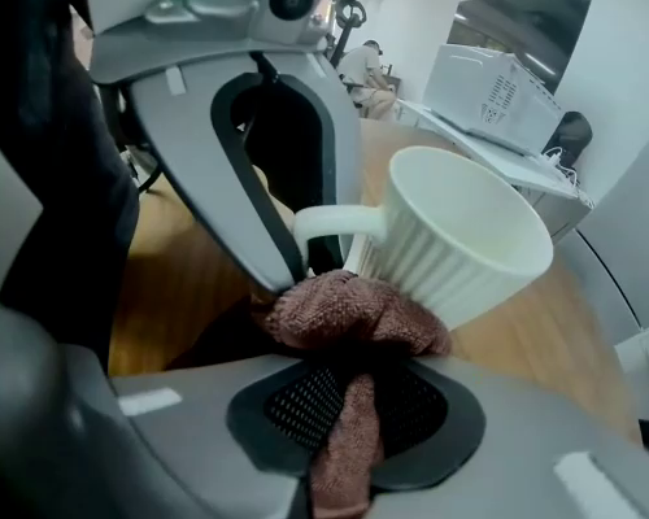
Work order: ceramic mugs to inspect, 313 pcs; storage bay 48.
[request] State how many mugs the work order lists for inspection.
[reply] 313 pcs
[request] Are the camera and the point at column 299, row 286 less than 3.9 centimetres apart?
[reply] no
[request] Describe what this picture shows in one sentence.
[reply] Grey robotic gripper parts hold a white ribbed cup and a brownish-red cloth above a wooden surface, with a seated person and a white box in the background.
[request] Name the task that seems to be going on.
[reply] Wiping a cup with a cloth
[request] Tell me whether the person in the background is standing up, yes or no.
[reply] No, they are seated.
[request] What's the camera's distance to the point at column 500, row 155? Round it. Don't use digits.
[reply] thirty-seven centimetres
[request] Tell me the distance between the camera and the brown-red cloth seen at column 352, row 314. Round it. Don't use digits.
[reply] eight centimetres
